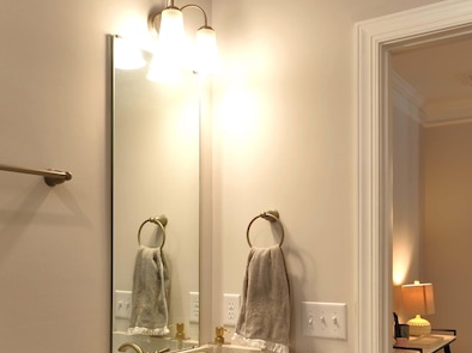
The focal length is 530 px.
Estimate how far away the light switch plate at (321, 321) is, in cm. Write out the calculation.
Edges: (302, 322), (346, 322)
Actual size ≈ 15.9 cm
Size in the image = 346 − 302 = 44 px
Distance = focal length × actual size / size in the image = 530 × 15.9 / 44 = 191.5 cm
